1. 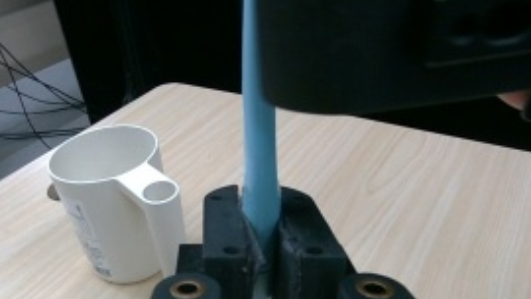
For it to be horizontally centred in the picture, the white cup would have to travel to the right.
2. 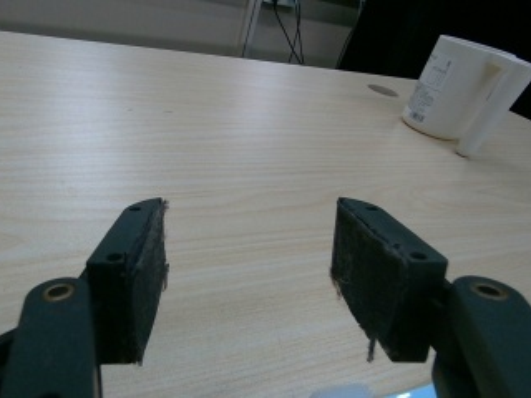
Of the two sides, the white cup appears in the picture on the right.
